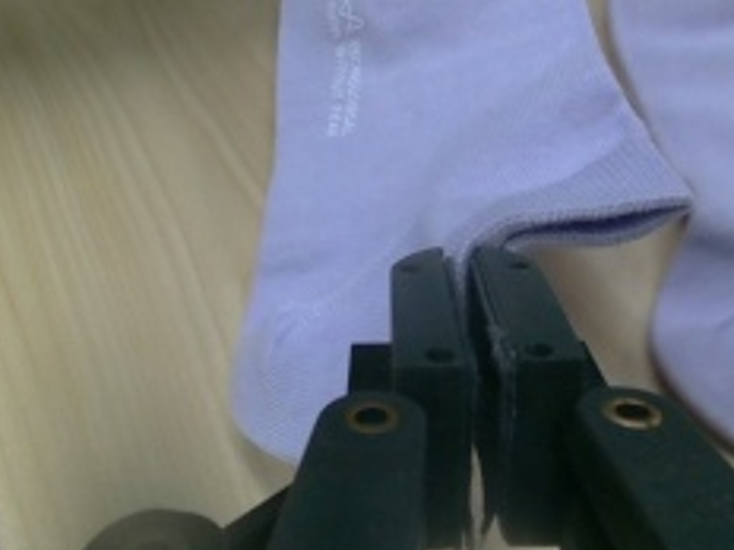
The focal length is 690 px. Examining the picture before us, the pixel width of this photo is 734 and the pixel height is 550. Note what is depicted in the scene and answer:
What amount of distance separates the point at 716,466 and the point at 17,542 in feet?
0.500

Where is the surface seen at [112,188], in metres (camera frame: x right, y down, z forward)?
(-0.080, -0.027, 0.218)

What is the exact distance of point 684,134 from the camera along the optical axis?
7.59 inches

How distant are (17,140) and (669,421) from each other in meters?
0.237

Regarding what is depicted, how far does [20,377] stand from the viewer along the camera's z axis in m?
0.183

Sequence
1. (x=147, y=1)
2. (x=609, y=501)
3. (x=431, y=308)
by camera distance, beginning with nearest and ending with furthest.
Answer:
1. (x=609, y=501)
2. (x=431, y=308)
3. (x=147, y=1)

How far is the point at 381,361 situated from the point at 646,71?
0.553ft

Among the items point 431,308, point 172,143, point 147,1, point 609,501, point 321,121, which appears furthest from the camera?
point 147,1

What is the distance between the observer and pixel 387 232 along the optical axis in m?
0.149

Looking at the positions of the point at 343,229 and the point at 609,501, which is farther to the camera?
the point at 343,229

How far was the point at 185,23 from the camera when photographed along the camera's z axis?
26.7 centimetres

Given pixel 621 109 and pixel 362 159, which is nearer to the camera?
pixel 621 109

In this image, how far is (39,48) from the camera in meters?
0.272

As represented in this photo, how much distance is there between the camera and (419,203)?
0.483ft

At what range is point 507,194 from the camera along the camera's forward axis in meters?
0.128

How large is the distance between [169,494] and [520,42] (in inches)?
5.33

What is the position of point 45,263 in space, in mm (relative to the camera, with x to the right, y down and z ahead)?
(-94, -3, 205)

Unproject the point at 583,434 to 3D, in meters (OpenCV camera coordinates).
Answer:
(0.022, 0.016, 0.068)

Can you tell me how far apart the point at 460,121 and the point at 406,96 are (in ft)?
0.064

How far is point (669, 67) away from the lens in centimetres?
21.0

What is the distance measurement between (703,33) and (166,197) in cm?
17.9

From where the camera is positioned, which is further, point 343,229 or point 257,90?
point 257,90

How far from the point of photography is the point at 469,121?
0.159 meters
